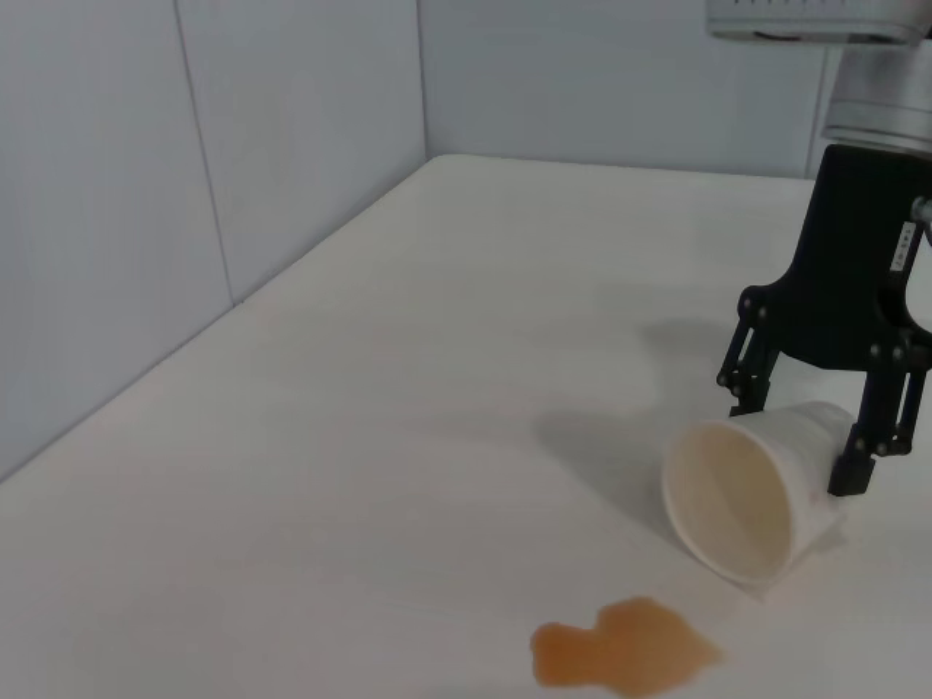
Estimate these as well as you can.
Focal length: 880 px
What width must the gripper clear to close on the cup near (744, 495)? 76mm
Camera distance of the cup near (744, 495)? 421mm
